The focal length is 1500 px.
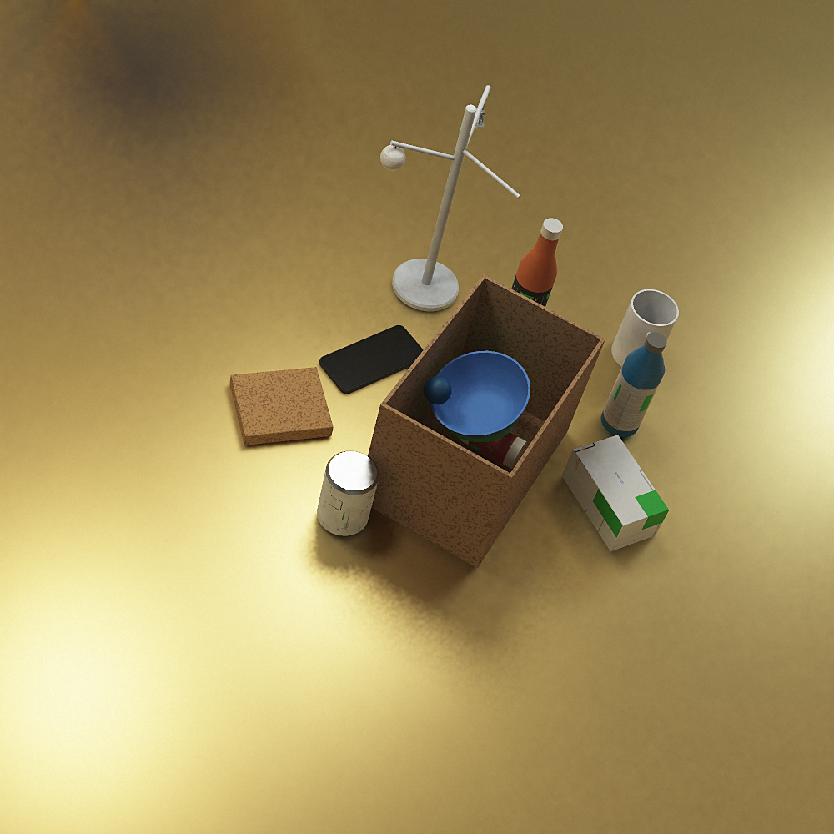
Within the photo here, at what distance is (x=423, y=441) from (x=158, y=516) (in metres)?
0.391

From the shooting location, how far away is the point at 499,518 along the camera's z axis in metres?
2.055

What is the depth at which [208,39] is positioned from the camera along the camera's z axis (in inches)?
107.14

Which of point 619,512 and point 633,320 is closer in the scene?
point 619,512

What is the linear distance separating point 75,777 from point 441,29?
64.33 inches

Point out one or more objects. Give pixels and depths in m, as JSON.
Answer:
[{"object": "bottle", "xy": [635, 387], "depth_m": 2.219}, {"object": "mug", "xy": [644, 321], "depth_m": 2.313}]

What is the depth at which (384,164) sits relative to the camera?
217.9cm

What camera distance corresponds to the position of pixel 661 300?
236.7cm

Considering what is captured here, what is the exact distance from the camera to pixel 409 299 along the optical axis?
2.391 m

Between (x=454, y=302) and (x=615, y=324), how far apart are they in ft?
0.882

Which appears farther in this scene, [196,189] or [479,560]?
[196,189]

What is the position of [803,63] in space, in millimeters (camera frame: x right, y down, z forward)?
(772, -705, 2992)

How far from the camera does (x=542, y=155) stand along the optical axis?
2.684m

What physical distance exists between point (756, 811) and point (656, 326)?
74.9 centimetres

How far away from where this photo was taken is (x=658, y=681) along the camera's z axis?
205.1 cm

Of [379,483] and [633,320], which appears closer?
[379,483]

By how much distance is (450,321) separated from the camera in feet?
6.876

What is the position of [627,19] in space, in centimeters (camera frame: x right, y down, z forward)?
(41.9, -79.1, 298.1)
